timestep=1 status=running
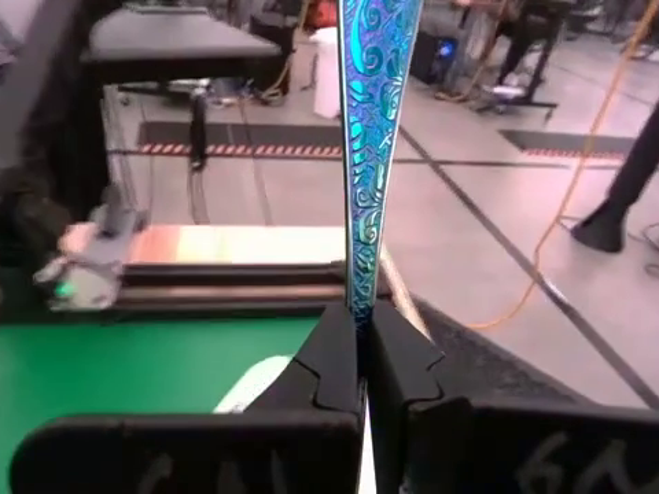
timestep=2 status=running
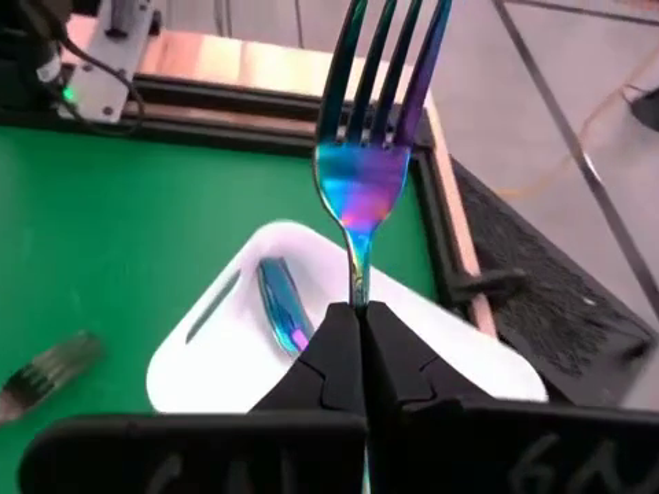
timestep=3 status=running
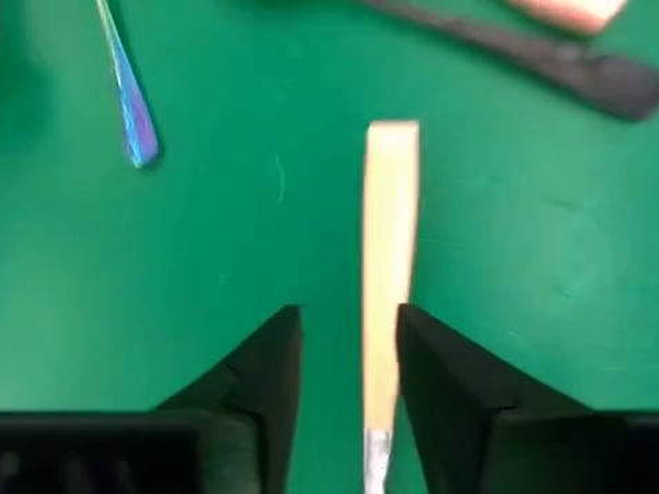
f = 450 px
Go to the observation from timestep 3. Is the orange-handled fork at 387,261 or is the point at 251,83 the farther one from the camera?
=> the point at 251,83
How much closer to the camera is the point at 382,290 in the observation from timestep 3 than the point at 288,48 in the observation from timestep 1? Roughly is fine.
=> 3.4 m
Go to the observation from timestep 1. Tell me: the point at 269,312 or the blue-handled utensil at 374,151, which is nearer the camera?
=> the blue-handled utensil at 374,151
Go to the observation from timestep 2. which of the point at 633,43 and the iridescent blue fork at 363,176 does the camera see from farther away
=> the point at 633,43
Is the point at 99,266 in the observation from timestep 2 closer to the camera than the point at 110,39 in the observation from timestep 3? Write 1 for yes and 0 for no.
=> 0
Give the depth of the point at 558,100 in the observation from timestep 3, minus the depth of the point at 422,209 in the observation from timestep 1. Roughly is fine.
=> -2.4 m
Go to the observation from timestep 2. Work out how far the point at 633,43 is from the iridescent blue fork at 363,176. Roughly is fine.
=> 3.3 m
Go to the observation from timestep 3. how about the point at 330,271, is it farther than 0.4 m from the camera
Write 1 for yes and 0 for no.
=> 0
